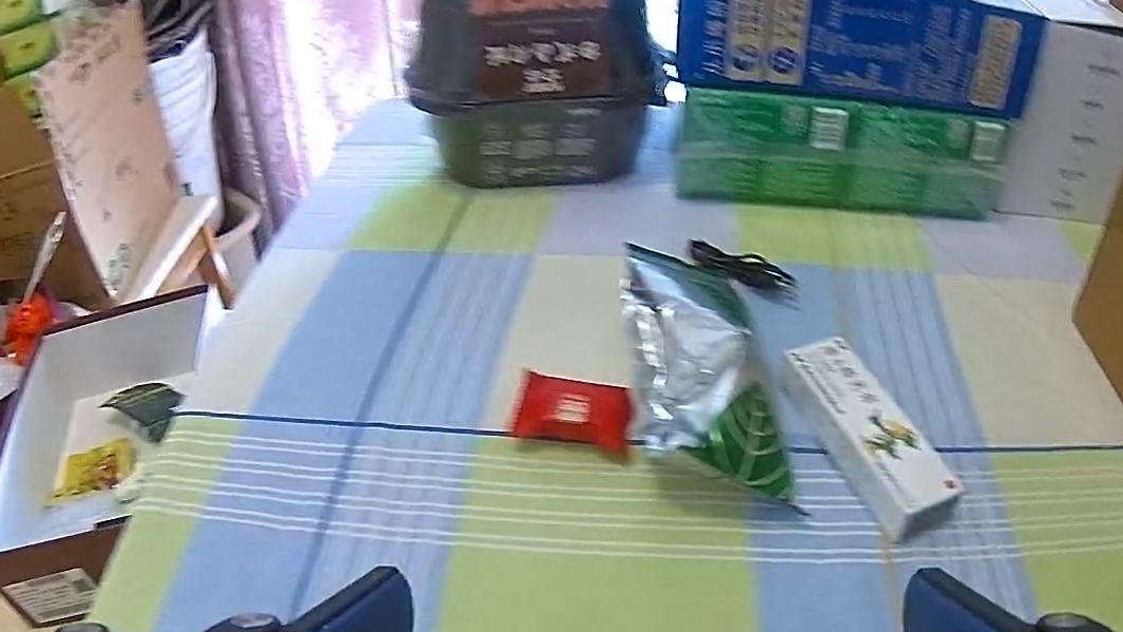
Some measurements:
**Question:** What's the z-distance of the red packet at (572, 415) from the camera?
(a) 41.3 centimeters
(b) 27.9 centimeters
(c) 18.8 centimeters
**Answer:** (a) 41.3 centimeters

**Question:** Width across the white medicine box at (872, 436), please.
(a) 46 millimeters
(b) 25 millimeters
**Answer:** (a) 46 millimeters

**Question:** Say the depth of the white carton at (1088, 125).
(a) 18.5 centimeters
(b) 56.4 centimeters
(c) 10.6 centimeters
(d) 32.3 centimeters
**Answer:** (b) 56.4 centimeters

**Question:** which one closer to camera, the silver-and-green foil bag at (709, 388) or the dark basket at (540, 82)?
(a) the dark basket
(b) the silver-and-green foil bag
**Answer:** (b) the silver-and-green foil bag

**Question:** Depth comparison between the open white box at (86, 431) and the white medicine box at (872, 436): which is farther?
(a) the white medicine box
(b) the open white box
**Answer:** (b) the open white box

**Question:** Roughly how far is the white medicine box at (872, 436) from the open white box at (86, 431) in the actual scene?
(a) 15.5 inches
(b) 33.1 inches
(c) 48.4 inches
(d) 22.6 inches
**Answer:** (b) 33.1 inches

